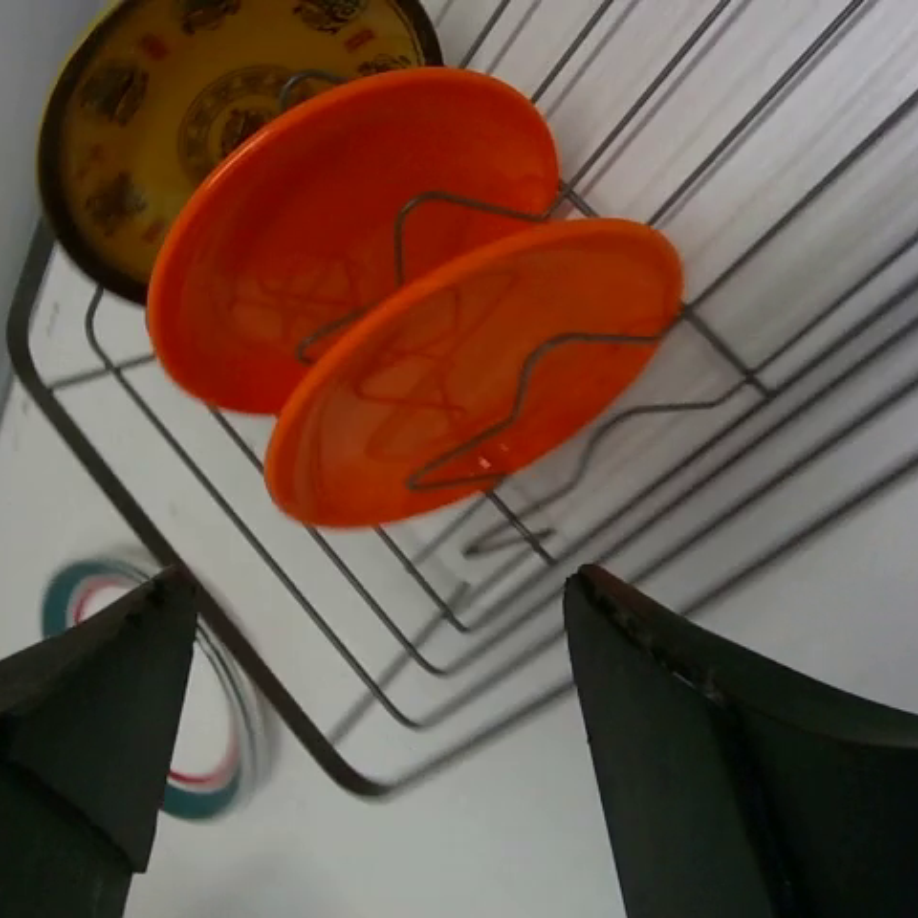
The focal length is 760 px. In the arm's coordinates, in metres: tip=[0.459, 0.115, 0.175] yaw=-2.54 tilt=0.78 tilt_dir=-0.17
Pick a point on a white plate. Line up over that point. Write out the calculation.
White plate: at (217, 748)
Going straight down, the gripper lands at: (652, 399)
Error right in the picture ~ -0.256 m
Error up in the picture ~ -0.274 m
Picture right, in the arm's axes = (cos(yaw), sin(yaw)) = (cos(-2.54), sin(-2.54)) = (-0.824, -0.566)
Picture up, in the arm's axes = (-sin(yaw), cos(yaw)) = (0.566, -0.824)
Move = error right * picture right + error up * picture up = -0.256 * (-0.824, -0.566) + (-0.274) * (0.566, -0.824) = (0.056, 0.371) m
Goal = tip + move = (0.459, 0.115) + (0.056, 0.371) = (0.515, 0.486) m
Distance to move = sqrt(0.056**2 + 0.371**2) = 0.375 m
Lined up to begin with (within 0.02 m)? 0.375 >= 0.02, so no
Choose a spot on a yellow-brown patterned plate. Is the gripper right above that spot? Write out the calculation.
Yellow-brown patterned plate: at (178, 98)
Going straight down, the gripper lands at: (652, 399)
Error right in the picture ~ -0.133 m
Error up in the picture ~ 0.105 m
Picture right, in the arm's axes = (cos(yaw), sin(yaw)) = (cos(-2.54), sin(-2.54)) = (-0.824, -0.566)
Picture up, in the arm's axes = (-sin(yaw), cos(yaw)) = (0.566, -0.824)
Move = error right * picture right + error up * picture up = -0.133 * (-0.824, -0.566) + 0.105 * (0.566, -0.824) = (0.169, -0.011) m
Goal = tip + move = (0.459, 0.115) + (0.169, -0.011) = (0.628, 0.104) m
Distance to move = sqrt(0.169**2 + (-0.011)**2) = 0.169 m
Lined up (within 0.02 m)? 0.169 >= 0.02, so no
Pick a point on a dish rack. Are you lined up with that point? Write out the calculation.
Dish rack: at (417, 641)
Going straight down, the gripper lands at: (652, 399)
Error right in the picture ~ -0.106 m
Error up in the picture ~ -0.143 m
Picture right, in the arm's axes = (cos(yaw), sin(yaw)) = (cos(-2.54), sin(-2.54)) = (-0.824, -0.566)
Picture up, in the arm's axes = (-sin(yaw), cos(yaw)) = (0.566, -0.824)
Move = error right * picture right + error up * picture up = -0.106 * (-0.824, -0.566) + (-0.143) * (0.566, -0.824) = (0.006, 0.178) m
Goal = tip + move = (0.459, 0.115) + (0.006, 0.178) = (0.465, 0.293) m
Distance to move = sqrt(0.006**2 + 0.178**2) = 0.178 m
Lined up (within 0.02 m)? 0.178 >= 0.02, so no
